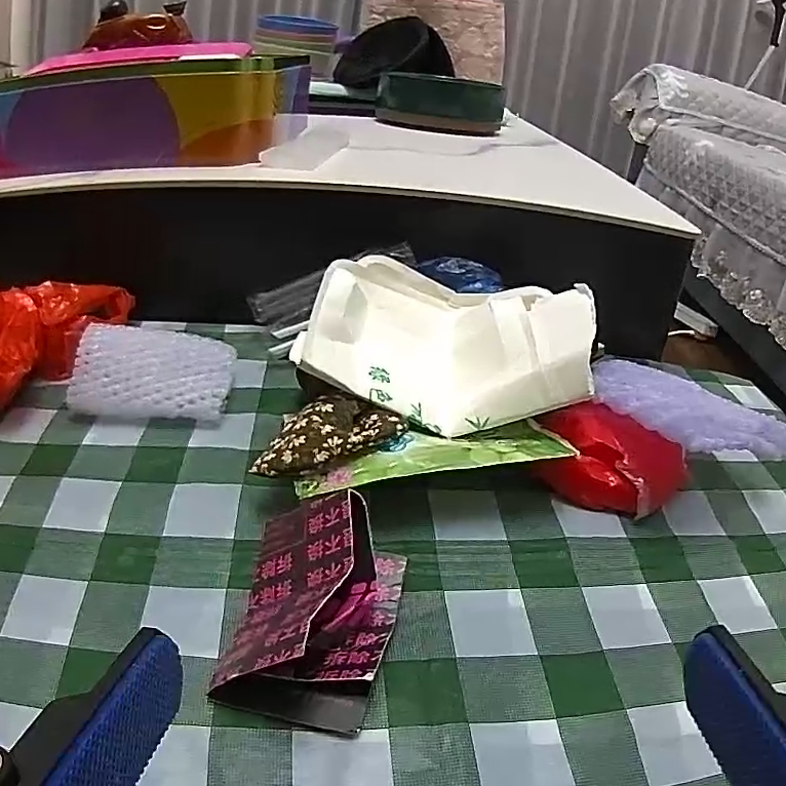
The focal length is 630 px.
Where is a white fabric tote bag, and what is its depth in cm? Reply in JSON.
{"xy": [467, 344], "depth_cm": 31.3}
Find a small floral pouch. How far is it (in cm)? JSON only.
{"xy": [332, 432], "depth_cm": 25.8}
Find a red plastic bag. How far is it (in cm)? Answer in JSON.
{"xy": [615, 458], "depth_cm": 28.4}
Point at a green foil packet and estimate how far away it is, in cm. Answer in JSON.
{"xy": [435, 458], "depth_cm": 25.9}
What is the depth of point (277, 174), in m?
0.356
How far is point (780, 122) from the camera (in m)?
1.510
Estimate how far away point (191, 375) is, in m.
0.306
